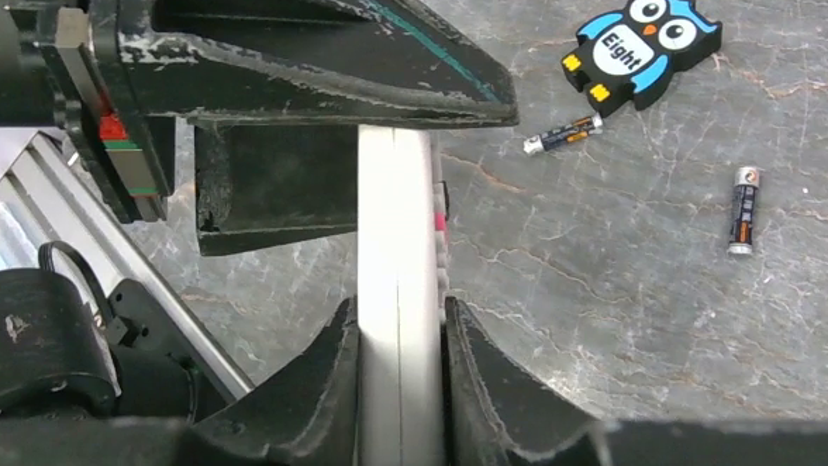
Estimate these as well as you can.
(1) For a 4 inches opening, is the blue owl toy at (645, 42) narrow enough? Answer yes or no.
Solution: yes
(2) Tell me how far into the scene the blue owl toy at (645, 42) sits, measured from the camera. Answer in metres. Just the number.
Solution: 0.308
